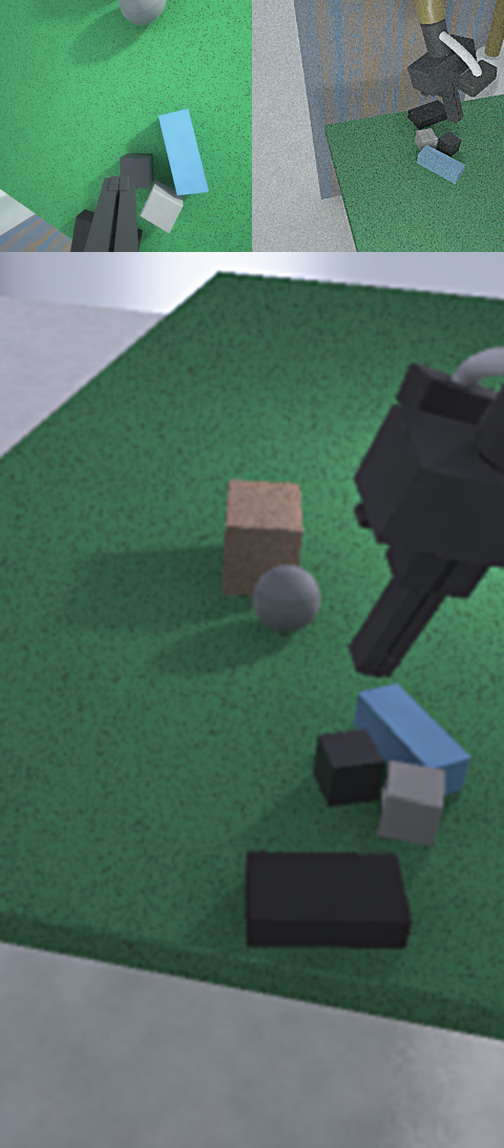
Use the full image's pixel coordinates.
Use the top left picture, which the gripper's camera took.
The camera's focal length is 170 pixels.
depth at point [130, 108] (cm) = 23.7
depth reading for point [206, 2] (cm) = 20.9
the cube @ [138, 168] z distance from camera (cm) = 19.9
camera range to the block @ [162, 206] (cm) = 19.0
point [186, 137] distance to camera (cm) = 18.9
lens-to-point [15, 125] distance (cm) = 29.5
3D distance between the block @ [162, 206] and point [186, 137] (cm) = 8.0
